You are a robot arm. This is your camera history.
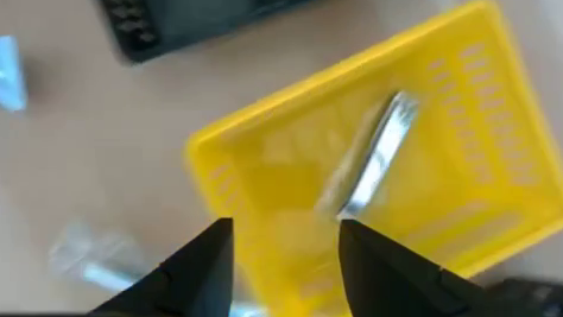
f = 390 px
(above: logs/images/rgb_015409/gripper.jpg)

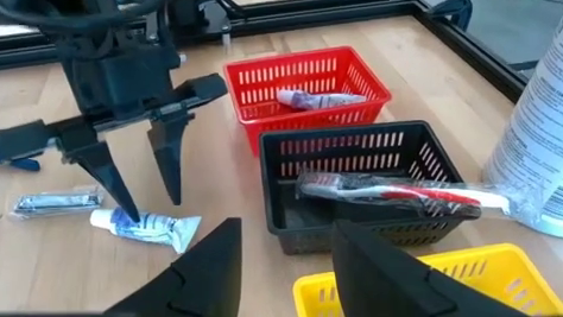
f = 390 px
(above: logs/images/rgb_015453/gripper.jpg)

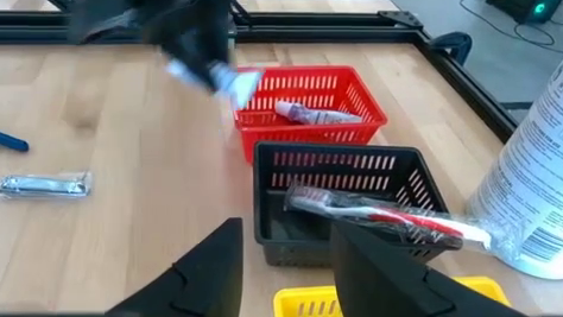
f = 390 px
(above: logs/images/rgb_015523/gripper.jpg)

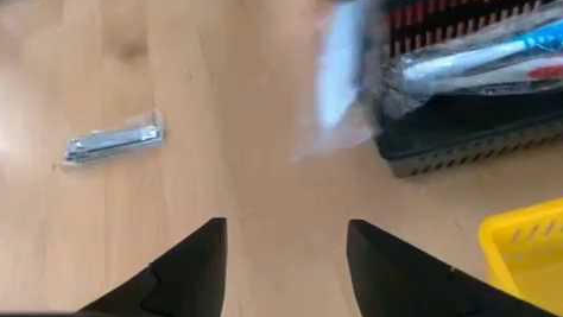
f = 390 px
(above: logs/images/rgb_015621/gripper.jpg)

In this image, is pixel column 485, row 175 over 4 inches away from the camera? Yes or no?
yes
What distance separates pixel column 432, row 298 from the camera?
around 2.6 inches
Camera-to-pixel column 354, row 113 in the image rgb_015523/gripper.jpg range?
around 17.7 inches
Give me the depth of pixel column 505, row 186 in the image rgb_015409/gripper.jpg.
around 8.3 inches
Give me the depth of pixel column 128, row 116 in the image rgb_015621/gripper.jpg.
around 12.1 inches
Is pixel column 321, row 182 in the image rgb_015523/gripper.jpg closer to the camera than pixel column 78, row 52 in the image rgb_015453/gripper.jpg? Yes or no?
no
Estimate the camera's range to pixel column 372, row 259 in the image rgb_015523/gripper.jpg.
around 3.2 inches
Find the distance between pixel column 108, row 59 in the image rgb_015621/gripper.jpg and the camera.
around 13.7 inches
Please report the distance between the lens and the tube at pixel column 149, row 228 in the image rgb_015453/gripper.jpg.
around 12.2 inches
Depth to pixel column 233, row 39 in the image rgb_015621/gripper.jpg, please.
around 13.0 inches
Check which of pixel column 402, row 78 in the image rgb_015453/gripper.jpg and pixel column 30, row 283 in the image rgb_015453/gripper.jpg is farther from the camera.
pixel column 402, row 78 in the image rgb_015453/gripper.jpg
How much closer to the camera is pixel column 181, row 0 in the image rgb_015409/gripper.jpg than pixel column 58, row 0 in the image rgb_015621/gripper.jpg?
8.1 inches
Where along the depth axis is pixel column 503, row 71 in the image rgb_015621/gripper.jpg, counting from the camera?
around 8.7 inches
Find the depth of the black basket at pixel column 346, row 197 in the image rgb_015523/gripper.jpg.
around 13.3 inches
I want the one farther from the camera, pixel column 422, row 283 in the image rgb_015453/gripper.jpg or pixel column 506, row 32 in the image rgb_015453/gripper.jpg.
pixel column 506, row 32 in the image rgb_015453/gripper.jpg
